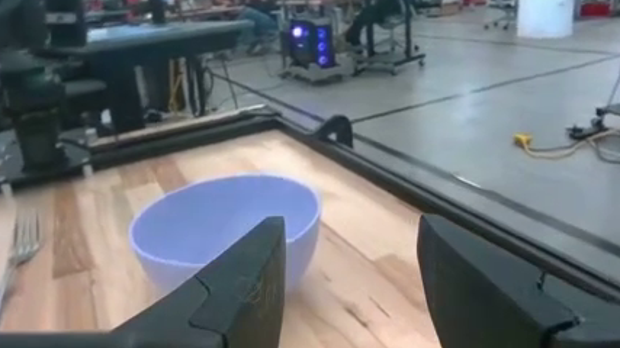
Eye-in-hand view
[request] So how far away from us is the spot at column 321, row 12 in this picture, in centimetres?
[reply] 505 cm
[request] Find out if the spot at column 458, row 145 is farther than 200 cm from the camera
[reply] yep
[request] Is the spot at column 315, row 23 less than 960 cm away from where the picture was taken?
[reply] yep
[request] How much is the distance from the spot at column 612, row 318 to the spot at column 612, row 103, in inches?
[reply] 150 in
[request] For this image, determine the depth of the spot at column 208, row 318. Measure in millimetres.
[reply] 63 mm
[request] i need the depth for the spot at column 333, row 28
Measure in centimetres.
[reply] 473 cm
